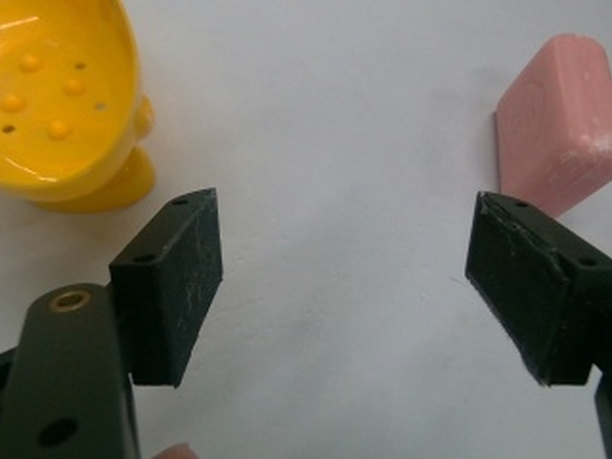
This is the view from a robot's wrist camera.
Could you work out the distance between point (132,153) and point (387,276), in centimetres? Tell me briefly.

~11.3 centimetres

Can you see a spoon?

no

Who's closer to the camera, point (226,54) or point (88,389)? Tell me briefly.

Point (88,389) is closest.

